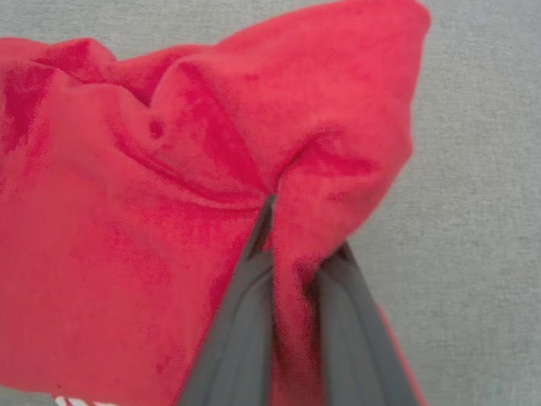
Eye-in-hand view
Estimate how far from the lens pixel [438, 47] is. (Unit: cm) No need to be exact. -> 24 centimeters
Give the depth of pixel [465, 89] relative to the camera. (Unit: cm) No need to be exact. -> 23 centimeters
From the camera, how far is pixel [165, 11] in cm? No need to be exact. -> 24 centimeters
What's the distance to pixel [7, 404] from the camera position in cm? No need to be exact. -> 18 centimeters
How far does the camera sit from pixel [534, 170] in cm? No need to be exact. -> 22 centimeters
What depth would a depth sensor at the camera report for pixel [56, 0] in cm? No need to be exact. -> 24 centimeters
